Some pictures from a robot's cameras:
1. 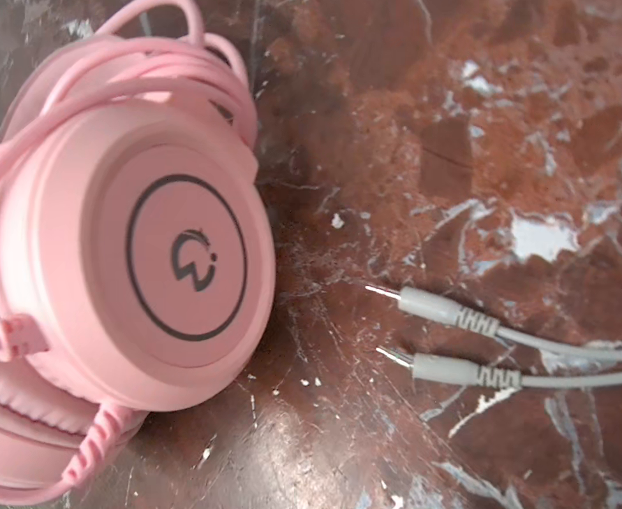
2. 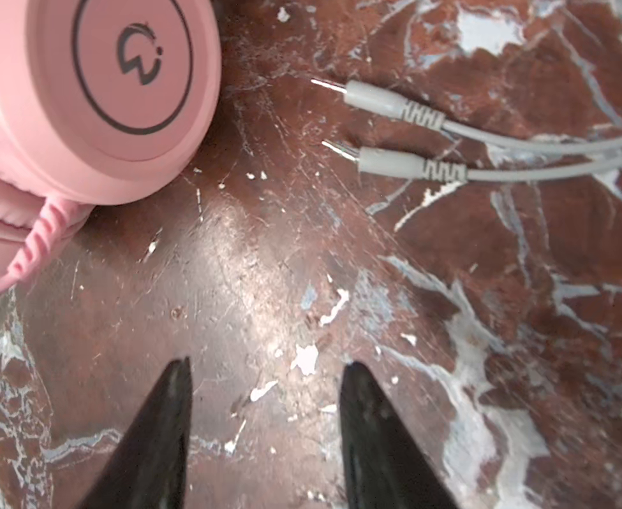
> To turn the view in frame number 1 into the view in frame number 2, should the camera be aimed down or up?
Down
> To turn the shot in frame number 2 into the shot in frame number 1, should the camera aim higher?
Yes
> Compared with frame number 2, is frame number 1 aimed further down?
No
